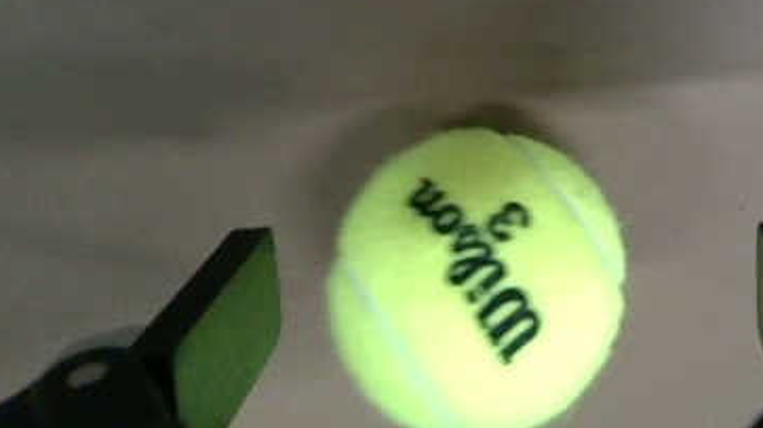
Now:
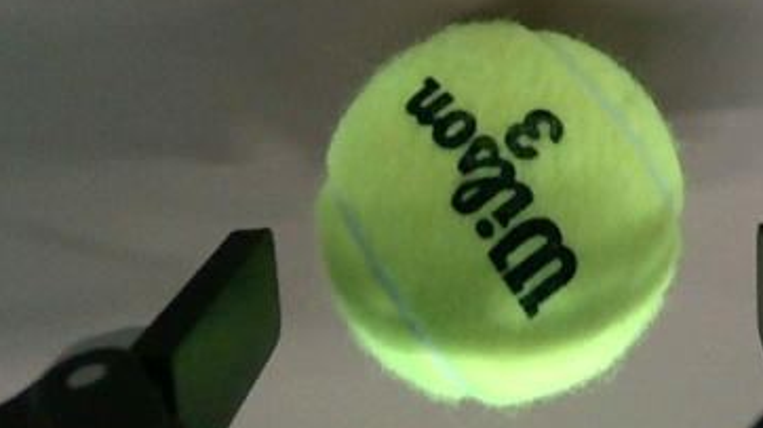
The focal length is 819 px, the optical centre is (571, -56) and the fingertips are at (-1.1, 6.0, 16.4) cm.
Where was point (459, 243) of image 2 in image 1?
[451, 309]
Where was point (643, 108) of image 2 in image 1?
[592, 198]
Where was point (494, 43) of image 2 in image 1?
[474, 149]
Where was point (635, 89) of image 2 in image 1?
[585, 181]
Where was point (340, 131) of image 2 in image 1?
[351, 217]
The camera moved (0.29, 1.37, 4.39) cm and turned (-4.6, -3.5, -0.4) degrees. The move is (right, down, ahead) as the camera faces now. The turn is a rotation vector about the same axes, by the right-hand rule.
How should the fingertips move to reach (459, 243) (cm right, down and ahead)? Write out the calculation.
Same point in image 1: (451, 309)
Lens distortion: small
Without the rotation = (451, 309) rotated by (4.6, 3.5, 0.4) degrees = (502, 230)
Shift in x = 502 − 459 = 43 px
Pixels from centre = 502 − 571 = -69 px
Depth = (focal length × move right − pixels from centre × move ahead) / shift = (819 × 0.29 − (-69) × 4.39) / 43 = (237.51 − (-302.91)) / 43 = 540.42 / 43 = 12.6 cm
Right of the camera = (x − centre x) × depth / focal length = (459 − 571) × 12.6 / 819 = -1.7 cm
Down from the camera = (y − centre y) × depth / focal length = (243 − (-56)) × 12.6 / 819 = 4.6 cm
From the fingertips = (right, down, depth) − fingertips = (-1.7, 4.6, 12.6) − (-1.1, 6.0, 16.4) = (-0.6, -1.4, -3.8) cm
Between the fingers? maybe
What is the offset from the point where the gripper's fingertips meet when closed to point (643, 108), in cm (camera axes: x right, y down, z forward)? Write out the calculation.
Same point in image 1: (592, 198)
Lens distortion: small
Without the rotation = (592, 198) rotated by (4.6, 3.5, 0.4) degrees = (640, 129)
Shift in y = 129 − 108 = 21 px
Pixels from centre = 129 − (-56) = 185 px
Depth = (focal length × move down − pixels from centre × move ahead) / shift = (819 × 1.37 − 185 × 4.39) / 21 = (1122.03 − 812.15) / 21 = 309.88 / 21 = 14.8 cm
Right of the camera = (x − centre x) × depth / focal length = (643 − 571) × 14.8 / 819 = 1.3 cm
Down from the camera = (y − centre y) × depth / focal length = (108 − (-56)) × 14.8 / 819 = 3.0 cm
From the fingertips = (right, down, depth) − fingertips = (1.3, 3.0, 14.8) − (-1.1, 6.0, 16.4) = (2.4, -3.0, -1.6) cm
Between the fingers? no
